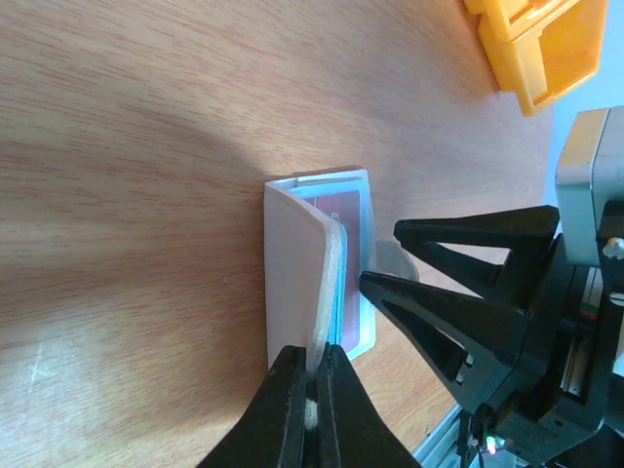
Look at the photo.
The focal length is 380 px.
Prompt: How far does the camera sit from the spot at (213,46)? A rough figure will do.
Response: 13 centimetres

Prompt: Let me check the distance from the spot at (213,46) to the spot at (142,247). A rough figure will do.
Response: 7 centimetres

Prompt: Measure how far the spot at (403,28) and the spot at (19,371) are from each other. A rough figure will do.
Response: 24 centimetres

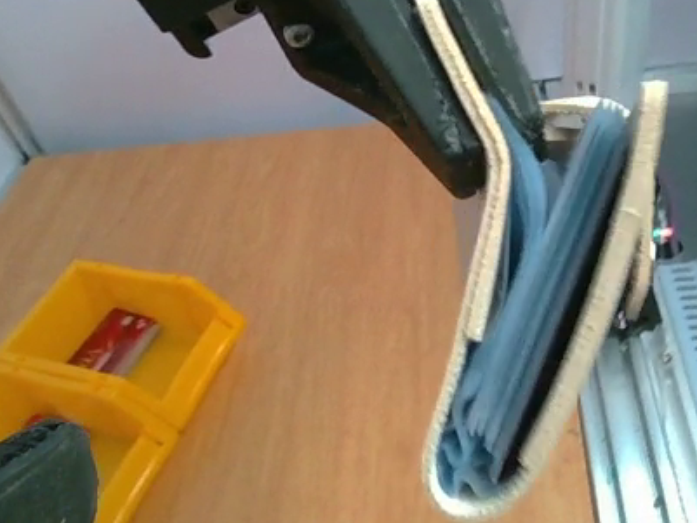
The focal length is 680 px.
Prompt: How far does the camera sit from the spot at (433,119)? A rough figure will do.
Response: 11 centimetres

Prompt: Let me check the distance from the spot at (26,87) to the spot at (273,51). A rough figure will do.
Response: 35 centimetres

Prompt: Measure how far the spot at (261,146) and the spot at (600,174) are from each other. A rough figure will do.
Response: 82 centimetres

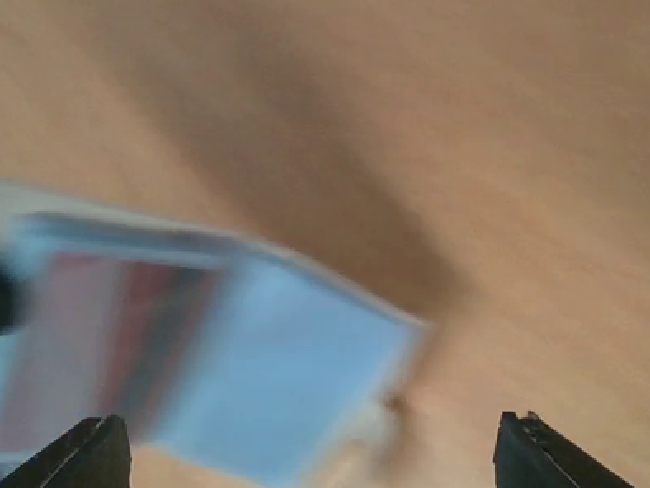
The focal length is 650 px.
Prompt: How far does the camera sit from the spot at (601,25)? A rough figure will do.
Response: 25 centimetres

Prompt: Let me check the distance from the spot at (66,68) to the spot at (236,472). A rough figure will do.
Response: 26 centimetres

Prompt: Measure how far the spot at (75,482) and the spot at (601,25) are from each other. A rough figure will do.
Response: 25 centimetres

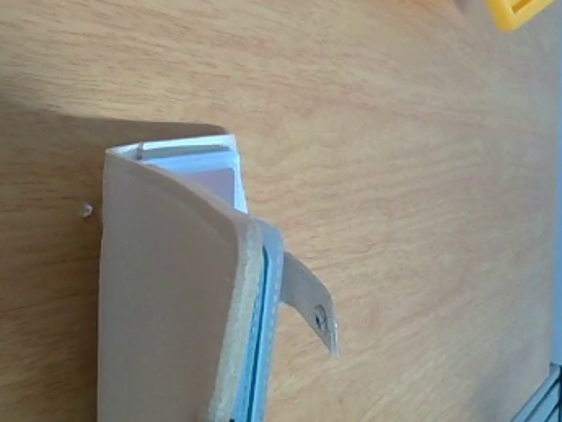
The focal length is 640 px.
Prompt: How far does the camera sit from the spot at (359,328)? A rough figure will do.
Response: 31 centimetres

Prompt: Let me check the distance from the spot at (359,328) to the spot at (129,26). A rough figure will do.
Response: 19 centimetres

Prompt: Measure how far the spot at (515,290) and the spot at (292,233) are from each other. A rough figure will do.
Response: 38 centimetres

